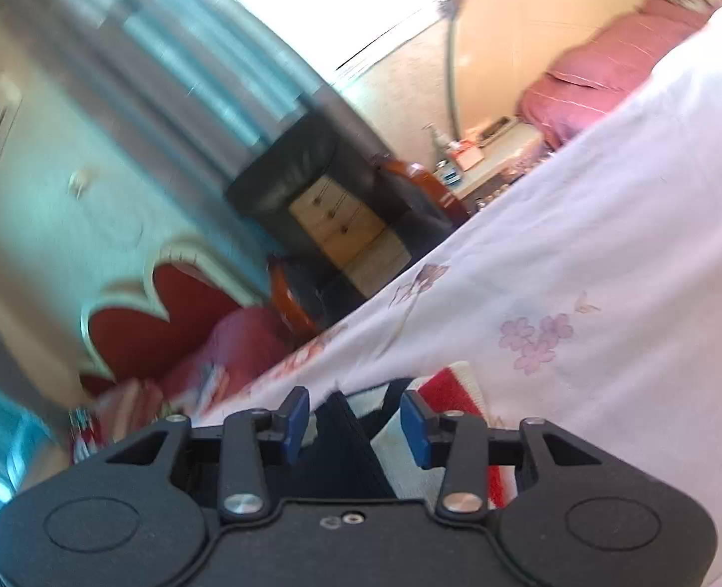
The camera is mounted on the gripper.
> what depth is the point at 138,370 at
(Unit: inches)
About 67.8 in from the camera.
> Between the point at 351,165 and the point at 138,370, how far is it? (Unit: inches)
About 60.5 in.
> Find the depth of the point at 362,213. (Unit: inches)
Roughly 47.3 in from the viewpoint.
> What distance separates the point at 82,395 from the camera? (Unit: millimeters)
Maybe 1803 mm.
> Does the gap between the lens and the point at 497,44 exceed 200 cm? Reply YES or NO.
NO
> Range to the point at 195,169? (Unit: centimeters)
It's 122.1 cm away.
